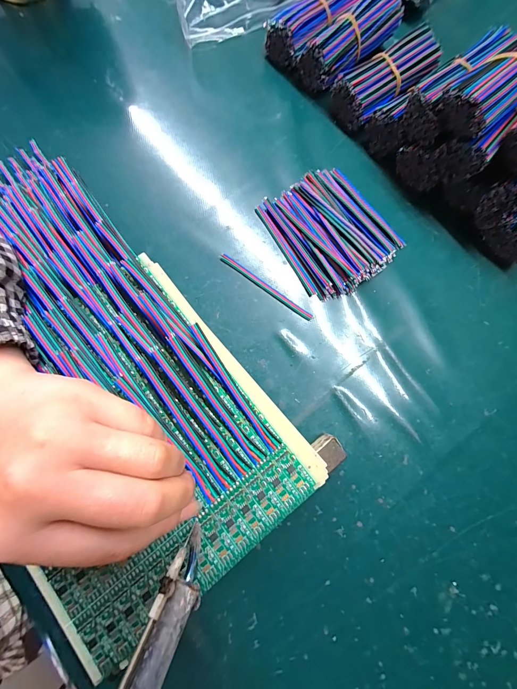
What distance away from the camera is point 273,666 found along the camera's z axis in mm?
211

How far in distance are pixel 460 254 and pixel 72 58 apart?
42.7cm

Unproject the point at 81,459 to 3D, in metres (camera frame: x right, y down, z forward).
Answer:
(-0.072, 0.047, 0.122)

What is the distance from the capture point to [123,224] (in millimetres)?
265

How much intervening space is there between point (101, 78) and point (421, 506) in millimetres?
483

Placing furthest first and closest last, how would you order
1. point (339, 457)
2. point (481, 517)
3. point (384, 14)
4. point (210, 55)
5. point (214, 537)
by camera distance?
1. point (210, 55)
2. point (384, 14)
3. point (481, 517)
4. point (339, 457)
5. point (214, 537)

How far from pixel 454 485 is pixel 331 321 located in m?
0.161

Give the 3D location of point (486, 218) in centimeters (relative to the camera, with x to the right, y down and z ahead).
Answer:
(19.0, -10.5, 24.8)

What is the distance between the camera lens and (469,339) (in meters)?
0.258

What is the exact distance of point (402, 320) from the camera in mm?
258

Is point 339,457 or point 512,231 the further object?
point 512,231

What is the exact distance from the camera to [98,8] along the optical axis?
14.13 inches

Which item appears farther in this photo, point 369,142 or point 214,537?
point 369,142

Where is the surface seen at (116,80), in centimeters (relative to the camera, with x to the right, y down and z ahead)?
(-14.0, -26.0, 29.5)

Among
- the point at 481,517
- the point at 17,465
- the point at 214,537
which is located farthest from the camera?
the point at 481,517

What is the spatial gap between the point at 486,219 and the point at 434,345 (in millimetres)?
112

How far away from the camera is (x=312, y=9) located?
27.4 cm

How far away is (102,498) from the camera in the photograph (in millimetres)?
119

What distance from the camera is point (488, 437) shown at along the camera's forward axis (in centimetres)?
24.2

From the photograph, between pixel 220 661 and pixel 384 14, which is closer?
pixel 220 661

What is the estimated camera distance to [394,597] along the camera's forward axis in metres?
0.220

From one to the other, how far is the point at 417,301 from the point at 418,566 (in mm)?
209

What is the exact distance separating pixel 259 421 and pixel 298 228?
168 millimetres
